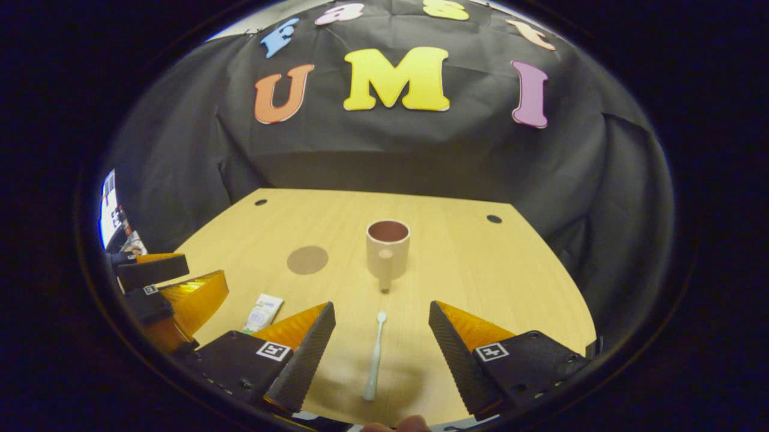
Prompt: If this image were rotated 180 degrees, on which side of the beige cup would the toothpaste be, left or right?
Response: right

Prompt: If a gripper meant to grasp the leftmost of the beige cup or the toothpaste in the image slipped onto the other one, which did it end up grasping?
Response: the beige cup

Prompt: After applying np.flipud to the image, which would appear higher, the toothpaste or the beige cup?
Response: the toothpaste

